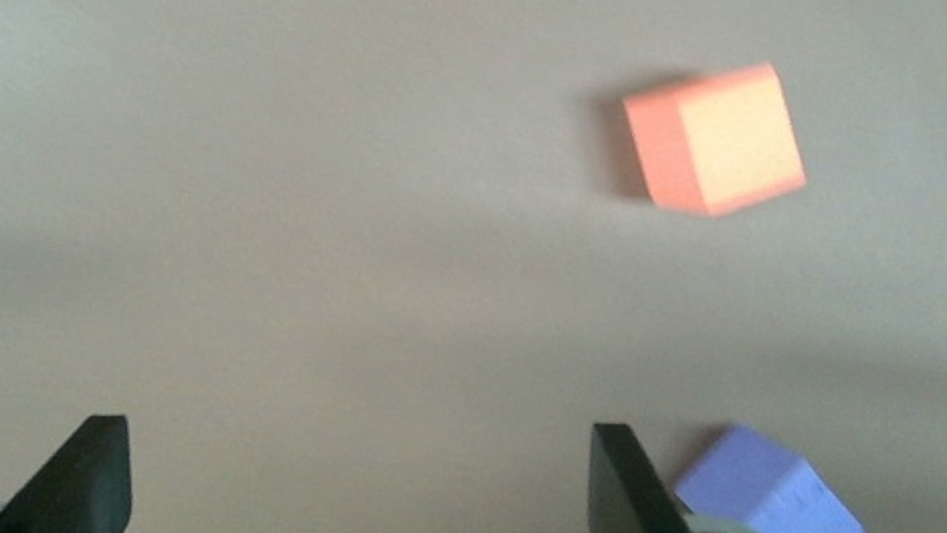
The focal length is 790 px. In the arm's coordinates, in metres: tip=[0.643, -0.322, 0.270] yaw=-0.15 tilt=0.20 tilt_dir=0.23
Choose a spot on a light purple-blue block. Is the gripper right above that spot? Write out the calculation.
Light purple-blue block: pixel (752, 481)
Spot straight below the gripper: (300, 274)
Gap right in the picture ~ 0.248 m
Gap up in the picture ~ -0.122 m
Picture right, in the arm's axes = (cos(yaw), sin(yaw)) = (cos(-0.15), sin(-0.15)) = (0.989, -0.149)
Picture up, in the arm's axes = (-sin(yaw), cos(yaw)) = (0.149, 0.989)
Move = gap right * picture right + gap up * picture up = 0.248 * (0.989, -0.149) + (-0.122) * (0.149, 0.989) = (0.227, -0.158) m
New position = tip + move = (0.643, -0.322) + (0.227, -0.158) = (0.870, -0.480) m
Distance to move = sqrt(0.227**2 + (-0.158)**2) = 0.277 m
Lined up (within 0.02 m)? 0.277 >= 0.02, so no
